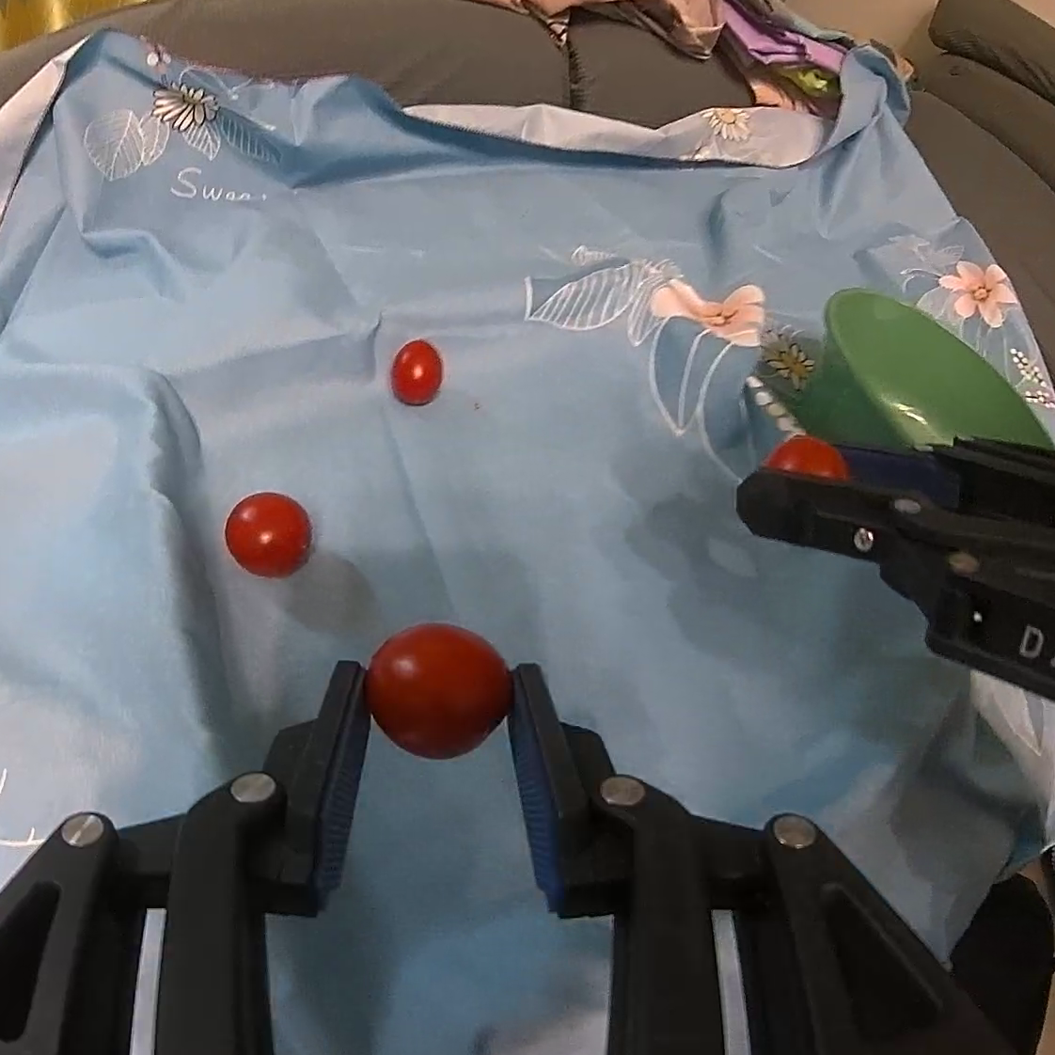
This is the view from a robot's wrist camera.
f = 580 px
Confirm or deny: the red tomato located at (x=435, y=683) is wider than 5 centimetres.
nope
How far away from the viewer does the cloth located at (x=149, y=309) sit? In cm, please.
29.0
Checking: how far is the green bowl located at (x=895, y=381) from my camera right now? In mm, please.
296
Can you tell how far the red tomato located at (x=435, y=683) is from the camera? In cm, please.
10.7
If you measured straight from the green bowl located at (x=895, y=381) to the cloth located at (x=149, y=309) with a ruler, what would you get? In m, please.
0.483
